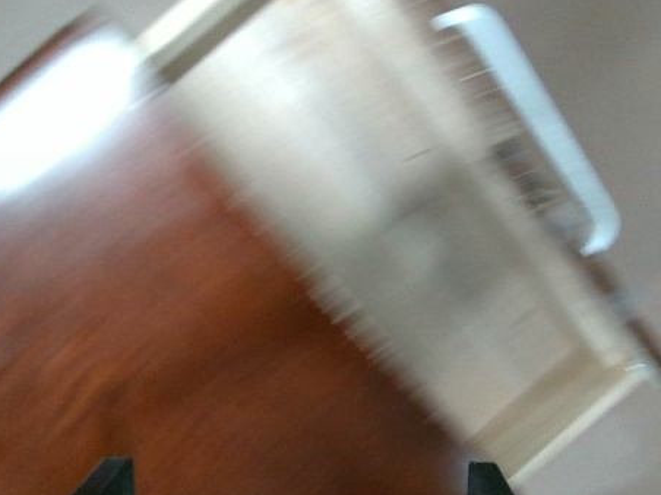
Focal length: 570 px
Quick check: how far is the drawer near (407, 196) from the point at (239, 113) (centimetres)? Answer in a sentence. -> The direct distance between the drawer near (407, 196) and the point at (239, 113) works out to 11.0 cm.
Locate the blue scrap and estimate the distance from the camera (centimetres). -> I can't spot any blue scrap.
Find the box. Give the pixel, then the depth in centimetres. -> (85, 342), 23.9 cm
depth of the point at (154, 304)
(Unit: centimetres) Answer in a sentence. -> In this image, the depth of the point at (154, 304) is roughly 24.1 cm.
